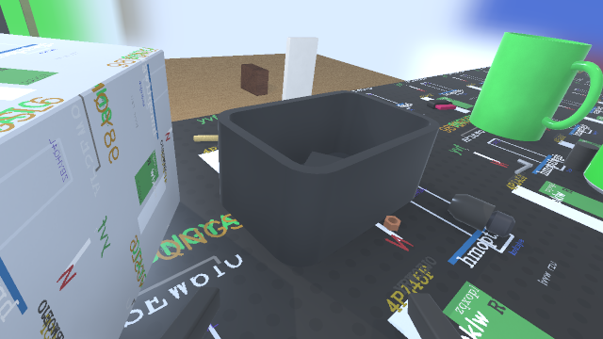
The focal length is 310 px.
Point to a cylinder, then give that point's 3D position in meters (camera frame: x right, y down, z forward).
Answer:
[580, 156], at (0.285, -0.013, 0.312)

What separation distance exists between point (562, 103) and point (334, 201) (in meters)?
0.661

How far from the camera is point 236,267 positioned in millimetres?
162

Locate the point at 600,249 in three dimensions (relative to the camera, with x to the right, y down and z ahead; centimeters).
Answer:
(20.5, 5.5, 21.0)

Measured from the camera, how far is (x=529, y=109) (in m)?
0.359

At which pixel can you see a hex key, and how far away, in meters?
(525,167), 0.304 meters

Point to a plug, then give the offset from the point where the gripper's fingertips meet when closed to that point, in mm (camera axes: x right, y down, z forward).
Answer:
(480, 215), offset (114, -28, 66)

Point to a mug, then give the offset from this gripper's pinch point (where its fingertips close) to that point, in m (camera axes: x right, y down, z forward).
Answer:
(532,86), offset (0.259, -0.153, 0.211)

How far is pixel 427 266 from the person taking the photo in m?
0.178

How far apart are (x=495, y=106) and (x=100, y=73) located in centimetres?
41.5

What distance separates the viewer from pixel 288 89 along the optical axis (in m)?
2.434

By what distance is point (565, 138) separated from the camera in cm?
40.4

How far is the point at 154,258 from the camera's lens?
161mm

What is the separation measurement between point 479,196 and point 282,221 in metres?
0.184

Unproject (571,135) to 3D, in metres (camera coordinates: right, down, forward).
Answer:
(0.371, -0.047, 0.420)

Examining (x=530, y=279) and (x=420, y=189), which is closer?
(x=530, y=279)

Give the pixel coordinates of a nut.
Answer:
(392,223)

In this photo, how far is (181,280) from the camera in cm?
15.2

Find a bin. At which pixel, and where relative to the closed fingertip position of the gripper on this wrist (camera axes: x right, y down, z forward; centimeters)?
(325, 196), offset (0.6, -4.6, 0.9)

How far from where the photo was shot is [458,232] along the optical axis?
209 millimetres

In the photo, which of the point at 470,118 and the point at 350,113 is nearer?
the point at 350,113

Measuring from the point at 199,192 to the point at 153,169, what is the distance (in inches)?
2.60

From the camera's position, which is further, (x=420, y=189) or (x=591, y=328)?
(x=420, y=189)
